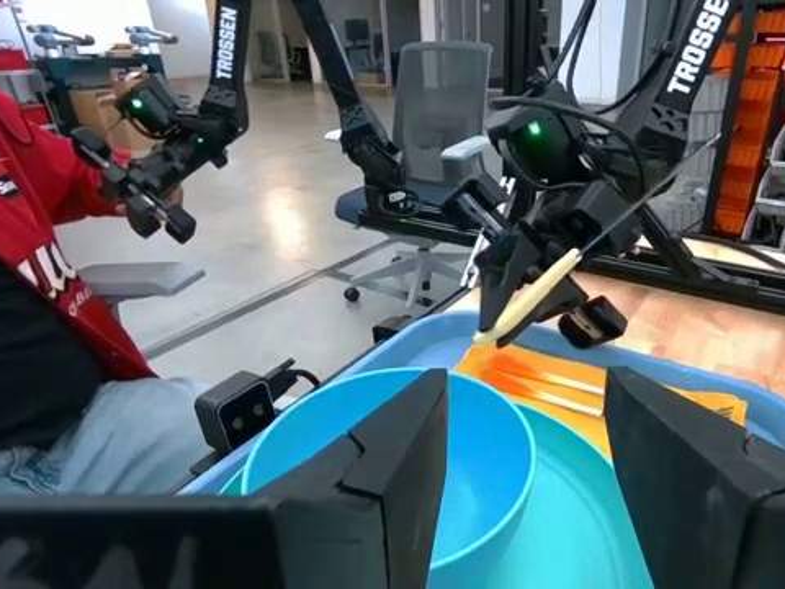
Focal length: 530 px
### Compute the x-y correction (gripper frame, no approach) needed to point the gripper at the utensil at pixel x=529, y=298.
The alignment correction needed for the utensil at pixel x=529, y=298 in the gripper frame is 3.3 cm right and 9.1 cm down.

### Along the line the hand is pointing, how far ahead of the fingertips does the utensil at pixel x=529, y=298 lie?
That'd be 29.3 cm.

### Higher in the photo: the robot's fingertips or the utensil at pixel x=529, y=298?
In the photo, the utensil at pixel x=529, y=298 appears higher than the robot's fingertips.

